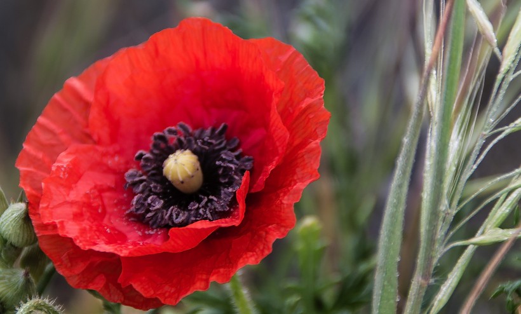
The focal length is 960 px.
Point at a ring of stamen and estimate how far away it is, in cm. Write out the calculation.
Position in the image: (194, 198)
Endpoints: (128, 211), (241, 150)
Apparent span = √((241 − 128)² + (211 − 150)²) = 128 px
Physical span ≈ 2.7 cm
Depth = focal length × physical span ÷ apparent span = 960 × 2.7 ÷ 128 = 20.2 cm
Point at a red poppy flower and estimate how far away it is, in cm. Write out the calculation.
Position in the image: (128, 184)
Endpoints: (42, 247), (311, 69)
Apparent span = √((311 − 42)² + (247 − 69)²) = 323 px
Physical span ≈ 6.2 cm
Depth = focal length × physical span ÷ apparent span = 960 × 6.2 ÷ 323 = 18.4 cm
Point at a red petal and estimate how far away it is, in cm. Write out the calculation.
Position in the image: (260, 204)
Endpoints: (176, 302), (323, 84)
Apparent span = √((323 − 176)² + (302 − 84)²) = 263 px
Physical span ≈ 4.6 cm
Depth = focal length × physical span ÷ apparent span = 960 × 4.6 ÷ 263 = 16.8 cm
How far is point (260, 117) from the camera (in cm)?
19.0
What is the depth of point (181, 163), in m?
0.192
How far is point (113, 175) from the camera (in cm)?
19.4
